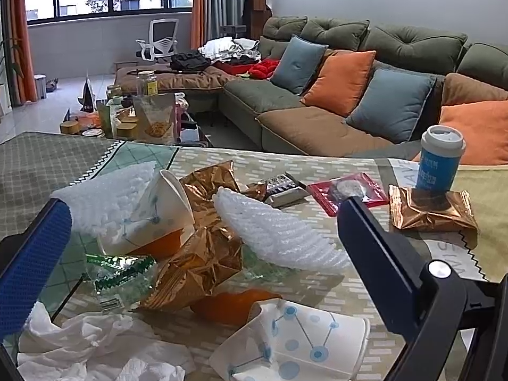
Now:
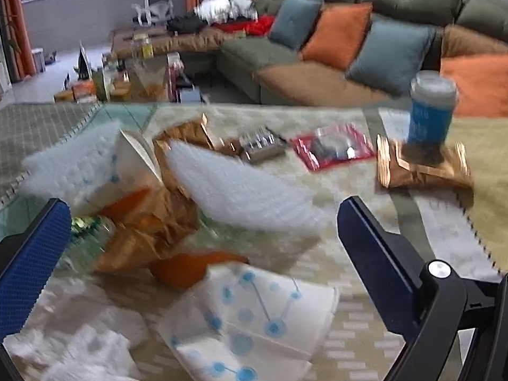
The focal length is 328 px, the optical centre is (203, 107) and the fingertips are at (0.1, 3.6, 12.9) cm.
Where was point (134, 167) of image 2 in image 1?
[174, 208]
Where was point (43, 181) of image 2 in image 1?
[81, 217]
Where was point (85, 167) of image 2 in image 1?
[126, 207]
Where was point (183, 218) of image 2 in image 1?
[226, 259]
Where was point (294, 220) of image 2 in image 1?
[325, 260]
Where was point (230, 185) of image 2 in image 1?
[278, 229]
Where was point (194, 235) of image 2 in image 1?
[235, 275]
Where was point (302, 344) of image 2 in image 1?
[343, 366]
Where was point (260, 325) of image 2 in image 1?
[306, 352]
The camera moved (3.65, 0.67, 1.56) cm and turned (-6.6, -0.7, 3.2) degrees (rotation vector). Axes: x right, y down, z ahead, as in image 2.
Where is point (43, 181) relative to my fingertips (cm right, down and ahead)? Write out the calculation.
Match in image 1: (81, 217)
Lens distortion: too large to triangulate
Depth by eye ≈ 25.6 cm
Right of the camera ≈ -13.9 cm
Down from the camera ≈ 6.4 cm
Offset = (right, down, depth) − fingertips = (-13.9, 6.4, 25.6) − (0.1, 3.6, 12.9) = (-14.0, 2.8, 12.7) cm
Between the fingers? no
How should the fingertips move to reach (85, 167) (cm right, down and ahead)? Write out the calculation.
Match in image 1: (126, 207)
Lens distortion: small
Without the rotation = (126, 207) rotated by (6.6, 0.7, -3.2) degrees = (137, 171)
Disparity in x = 137 − 85 = 52 px
Pixels from centre = 137 − 203 = -66 px
Depth = (focal length × move right − pixels from centre × move ahead) ÷ disparity = (328 × 3.65 − (-66) × 1.56) ÷ 52 = (1197.2 − (-102.96)) ÷ 52 = 1300.16 ÷ 52 = 25.0 cm
Right of the camera ≈ -9.5 cm
Down from the camera ≈ 4.9 cm
Offset = (right, down, depth) − fingertips = (-9.5, 4.9, 25.0) − (0.1, 3.6, 12.9) = (-9.6, 1.3, 12.1) cm
Between the fingers? no
